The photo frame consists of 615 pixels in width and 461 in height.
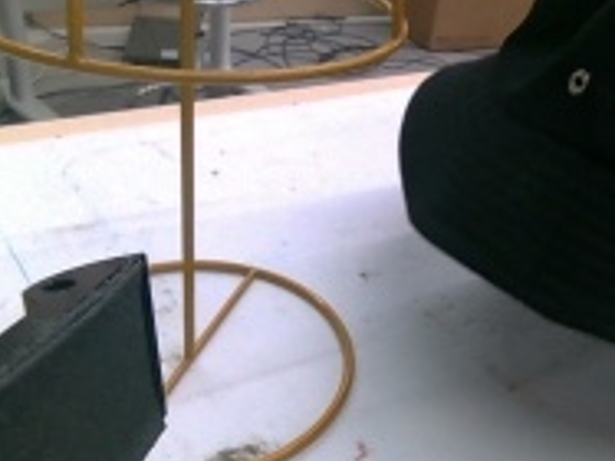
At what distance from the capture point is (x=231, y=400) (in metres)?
0.346

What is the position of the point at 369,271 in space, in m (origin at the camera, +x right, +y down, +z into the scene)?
(0.040, 0.026, 0.444)

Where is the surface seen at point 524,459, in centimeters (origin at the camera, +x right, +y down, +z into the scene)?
(10.2, 10.8, 32.1)

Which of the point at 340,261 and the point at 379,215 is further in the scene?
the point at 379,215

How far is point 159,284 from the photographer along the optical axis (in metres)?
0.422

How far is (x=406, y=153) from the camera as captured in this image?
0.365m

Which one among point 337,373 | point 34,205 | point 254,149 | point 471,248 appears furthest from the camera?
point 254,149

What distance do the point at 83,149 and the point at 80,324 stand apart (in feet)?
1.644

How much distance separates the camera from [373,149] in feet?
1.946

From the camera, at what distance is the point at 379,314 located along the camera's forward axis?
1.341 feet

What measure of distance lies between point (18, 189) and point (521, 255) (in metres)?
0.352

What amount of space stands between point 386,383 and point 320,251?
4.83 inches

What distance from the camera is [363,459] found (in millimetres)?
319

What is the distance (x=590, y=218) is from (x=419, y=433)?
132 millimetres

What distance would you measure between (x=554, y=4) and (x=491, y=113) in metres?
0.062

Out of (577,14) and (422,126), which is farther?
(422,126)

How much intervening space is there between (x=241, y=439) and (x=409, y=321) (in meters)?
0.124

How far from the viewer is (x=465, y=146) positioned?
1.055 ft

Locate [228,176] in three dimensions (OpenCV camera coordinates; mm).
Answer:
(-54, -39, 537)

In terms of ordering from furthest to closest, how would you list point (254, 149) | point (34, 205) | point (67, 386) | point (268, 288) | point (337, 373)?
point (254, 149) > point (34, 205) > point (268, 288) > point (337, 373) > point (67, 386)

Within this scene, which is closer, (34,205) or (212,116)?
(34,205)

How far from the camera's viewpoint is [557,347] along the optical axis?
39.2 cm

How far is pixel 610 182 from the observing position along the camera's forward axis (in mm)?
274
